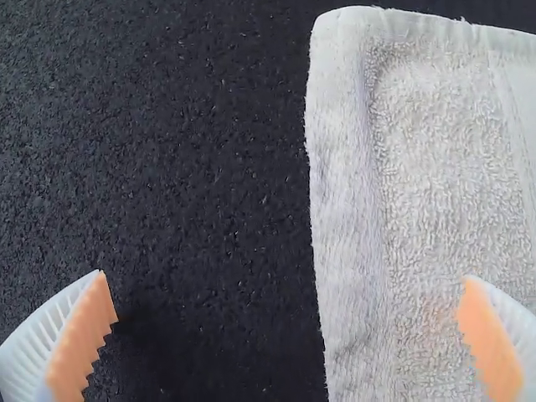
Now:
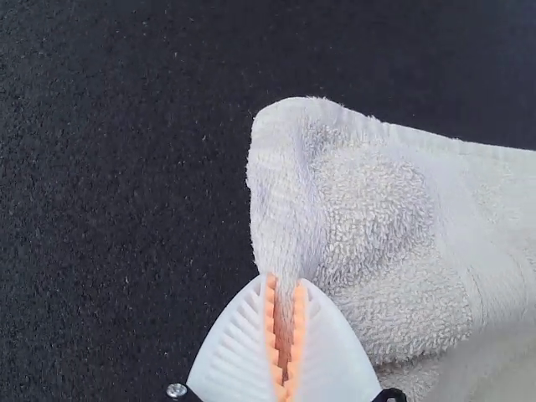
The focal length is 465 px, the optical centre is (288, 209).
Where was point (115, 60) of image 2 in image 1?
[142, 91]
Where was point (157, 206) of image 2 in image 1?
[200, 295]
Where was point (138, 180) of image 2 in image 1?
[175, 259]
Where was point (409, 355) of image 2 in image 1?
out of view
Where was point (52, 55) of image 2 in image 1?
[63, 87]
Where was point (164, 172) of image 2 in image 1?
[210, 249]
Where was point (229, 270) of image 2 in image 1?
[297, 379]
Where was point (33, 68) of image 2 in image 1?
[41, 105]
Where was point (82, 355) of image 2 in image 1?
out of view
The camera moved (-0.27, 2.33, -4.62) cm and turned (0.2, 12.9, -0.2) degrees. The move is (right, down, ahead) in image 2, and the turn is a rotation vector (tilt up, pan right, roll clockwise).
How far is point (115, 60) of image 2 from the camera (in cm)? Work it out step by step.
In image 1: (142, 91)
Lens distortion: too large to triangulate
Estimated depth ≈ 16.0 cm
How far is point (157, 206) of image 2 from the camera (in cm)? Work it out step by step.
In image 1: (200, 295)
Lens distortion: too large to triangulate
Estimated depth ≈ 15.4 cm
